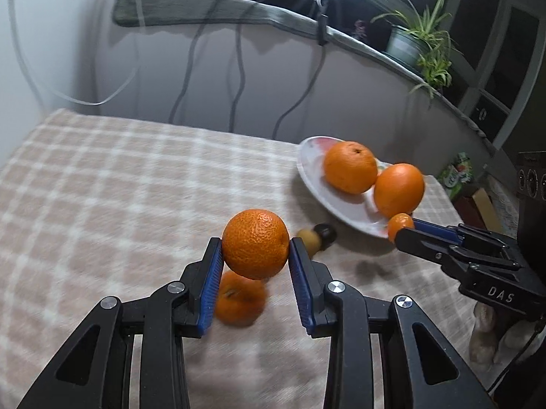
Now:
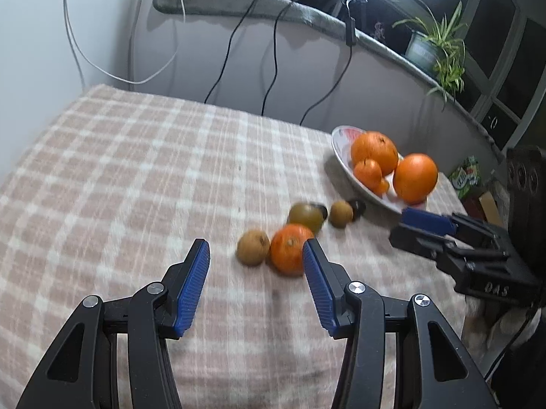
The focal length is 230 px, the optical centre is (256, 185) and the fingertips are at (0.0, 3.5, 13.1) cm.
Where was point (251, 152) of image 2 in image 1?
[204, 175]
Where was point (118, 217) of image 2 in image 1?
[63, 260]
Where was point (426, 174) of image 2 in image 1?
[411, 185]
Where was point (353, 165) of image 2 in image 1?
[325, 180]
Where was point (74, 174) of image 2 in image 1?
[26, 212]
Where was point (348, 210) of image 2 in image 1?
[313, 240]
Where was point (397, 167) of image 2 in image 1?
[376, 179]
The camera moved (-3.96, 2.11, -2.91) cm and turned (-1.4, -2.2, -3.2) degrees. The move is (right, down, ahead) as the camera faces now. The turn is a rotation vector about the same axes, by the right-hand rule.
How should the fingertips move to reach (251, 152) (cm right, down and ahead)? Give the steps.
Match in image 1: (204, 175)
Lens distortion: small
Without the rotation = (204, 175) rotated by (1.4, 2.2, 3.2) degrees = (214, 167)
Parallax in x = 214 - 251 = -37 px
Pixels from centre = 214 - 256 = -42 px
Depth = (focal length × move right - pixels from centre × move ahead) / parallax = (230 × (-3.96) - (-42) × (-2.91)) / (-37) = (-910.8 - 122.22) / (-37) = -1033.02 / (-37) = 27.9 cm
Right of the camera = (x - centre x) × depth / focal length = (251 - 256) × 27.9 / 230 = -0.6 cm
Down from the camera = (y - centre y) × depth / focal length = (152 - 185) × 27.9 / 230 = -4.0 cm
Offset = (right, down, depth) - fingertips = (-0.6, -4.0, 27.9) - (0.0, 3.5, 13.1) = (-0.6, -7.5, 14.8) cm
Between the fingers? no
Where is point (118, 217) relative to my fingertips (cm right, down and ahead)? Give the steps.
Match in image 1: (63, 260)
Lens distortion: too large to triangulate
Depth by eye ≈ 16.4 cm
Right of the camera ≈ -11.4 cm
Down from the camera ≈ 2.6 cm
Offset = (right, down, depth) - fingertips = (-11.4, 2.6, 16.4) - (0.0, 3.5, 13.1) = (-11.4, -0.9, 3.3) cm
Between the fingers? no
